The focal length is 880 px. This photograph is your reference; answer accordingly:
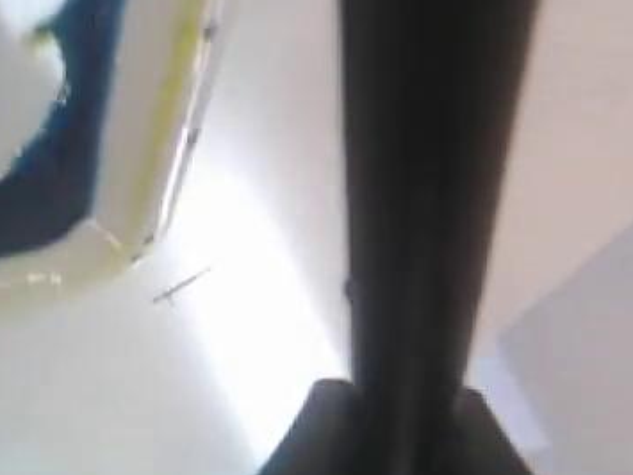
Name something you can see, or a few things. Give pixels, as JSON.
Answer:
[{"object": "black brush", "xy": [435, 138]}]

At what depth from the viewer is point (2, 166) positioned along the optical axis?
186mm

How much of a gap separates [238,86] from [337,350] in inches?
8.94

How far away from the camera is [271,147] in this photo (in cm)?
22.8

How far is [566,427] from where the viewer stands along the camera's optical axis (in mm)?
612

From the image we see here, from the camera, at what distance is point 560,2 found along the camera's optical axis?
22.9cm

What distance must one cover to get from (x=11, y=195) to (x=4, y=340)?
76 mm

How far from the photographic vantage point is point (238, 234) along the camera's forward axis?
26.3 centimetres

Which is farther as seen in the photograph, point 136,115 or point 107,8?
point 136,115

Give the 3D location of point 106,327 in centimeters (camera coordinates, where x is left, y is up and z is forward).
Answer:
(6.4, -2.8, 27.9)

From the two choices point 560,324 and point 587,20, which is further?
point 560,324

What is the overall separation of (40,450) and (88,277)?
0.469 feet

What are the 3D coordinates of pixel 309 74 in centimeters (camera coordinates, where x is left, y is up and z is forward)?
(0.1, 3.8, 20.7)

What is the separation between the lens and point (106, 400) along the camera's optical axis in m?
0.330

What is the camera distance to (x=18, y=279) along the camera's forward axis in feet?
0.728

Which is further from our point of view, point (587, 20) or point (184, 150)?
point (587, 20)

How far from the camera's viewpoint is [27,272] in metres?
0.222

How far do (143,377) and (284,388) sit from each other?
101 millimetres
